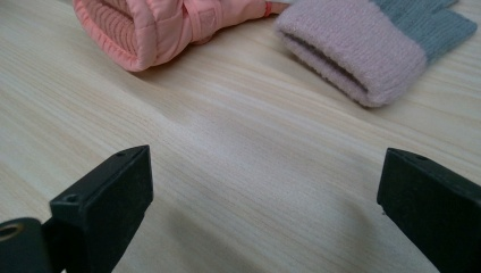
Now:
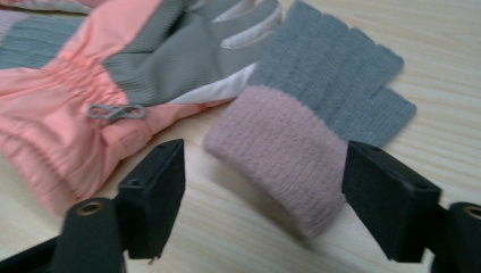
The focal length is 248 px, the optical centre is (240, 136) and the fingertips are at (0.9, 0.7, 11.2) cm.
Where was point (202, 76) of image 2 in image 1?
out of view
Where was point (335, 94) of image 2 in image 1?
[398, 3]
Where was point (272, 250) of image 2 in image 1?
[334, 121]
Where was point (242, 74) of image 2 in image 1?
out of view
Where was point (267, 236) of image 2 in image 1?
[329, 110]
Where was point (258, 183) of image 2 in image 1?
[329, 52]
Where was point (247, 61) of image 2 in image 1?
out of view
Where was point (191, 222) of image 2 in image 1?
[256, 95]
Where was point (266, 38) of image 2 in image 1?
out of view
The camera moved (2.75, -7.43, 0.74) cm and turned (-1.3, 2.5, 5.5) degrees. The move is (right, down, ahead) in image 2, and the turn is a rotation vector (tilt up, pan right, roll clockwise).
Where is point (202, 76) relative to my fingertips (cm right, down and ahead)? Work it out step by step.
In image 1: out of view, so can't triangulate
Depth ≈ 15.5 cm
Right of the camera = (x - centre x) · depth / focal length = (202 - 240) · 15.5 / 248 = -2.4 cm
Down from the camera = (y - centre y) · depth / focal length = (76 - 136) · 15.5 / 248 = -3.8 cm
From the fingertips = (right, down, depth) - fingertips = (-2.4, -3.8, 15.5) - (0.9, 0.7, 11.2) = (-3.3, -4.5, 4.3) cm
Between the fingers? no
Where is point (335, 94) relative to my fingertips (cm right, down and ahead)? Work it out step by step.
In image 1: (398, 3)
Lens distortion: small
Without the rotation = (398, 3) rotated by (1.3, -2.5, -5.5) degrees = (372, -15)
Disparity in y = -15 - 94 = -109 px
Pixels from centre = -15 - 136 = -151 px
Depth = (focal length · move down - pixels from centre · move ahead) / disparity = (248 · (-7.43) - (-151) · 0.74) / (-109) = (-1842.64 - (-111.74)) / (-109) = -1730.9 / (-109) = 15.9 cm
Right of the camera = (x - centre x) · depth / focal length = (335 - 240) · 15.9 / 248 = 6.1 cm
Down from the camera = (y - centre y) · depth / focal length = (94 - 136) · 15.9 / 248 = -2.7 cm
From the fingertips = (right, down, depth) - fingertips = (6.1, -2.7, 15.9) - (0.9, 0.7, 11.2) = (5.2, -3.4, 4.7) cm
Between the fingers? no
